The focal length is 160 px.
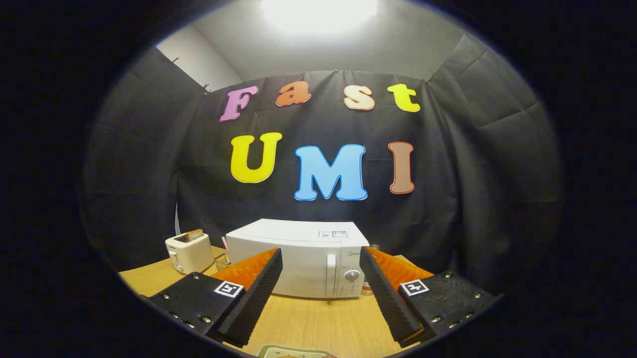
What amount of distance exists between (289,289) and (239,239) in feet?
0.711

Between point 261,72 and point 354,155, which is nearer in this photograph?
point 354,155

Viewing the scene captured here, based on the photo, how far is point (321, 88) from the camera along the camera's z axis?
2.742ft

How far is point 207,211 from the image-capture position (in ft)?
2.558

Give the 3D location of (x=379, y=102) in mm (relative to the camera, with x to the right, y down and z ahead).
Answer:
(328, -559, 792)

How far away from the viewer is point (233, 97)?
884 millimetres

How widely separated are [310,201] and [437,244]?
0.724m

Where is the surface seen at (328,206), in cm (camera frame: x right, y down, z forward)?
(2.5, 11.4, 76.9)

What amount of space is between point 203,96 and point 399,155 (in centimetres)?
155.2

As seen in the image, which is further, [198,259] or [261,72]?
[261,72]

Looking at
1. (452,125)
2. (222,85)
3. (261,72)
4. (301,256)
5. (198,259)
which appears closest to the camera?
(301,256)

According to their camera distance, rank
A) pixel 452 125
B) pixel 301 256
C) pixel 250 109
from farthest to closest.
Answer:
pixel 250 109 → pixel 452 125 → pixel 301 256

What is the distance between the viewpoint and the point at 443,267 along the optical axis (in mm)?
593

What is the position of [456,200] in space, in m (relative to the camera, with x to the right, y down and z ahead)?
(0.693, 0.088, 0.633)

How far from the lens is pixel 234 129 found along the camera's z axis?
2.790ft

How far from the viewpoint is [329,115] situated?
80.9cm

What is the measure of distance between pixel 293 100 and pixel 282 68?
104.1 centimetres

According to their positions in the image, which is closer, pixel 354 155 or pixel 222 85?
pixel 354 155

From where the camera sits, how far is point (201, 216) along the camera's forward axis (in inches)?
30.43

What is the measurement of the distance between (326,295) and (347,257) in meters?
0.160

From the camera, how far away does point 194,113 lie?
2.737 feet

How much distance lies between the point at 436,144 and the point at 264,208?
1.001 meters

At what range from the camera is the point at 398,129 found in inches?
29.86
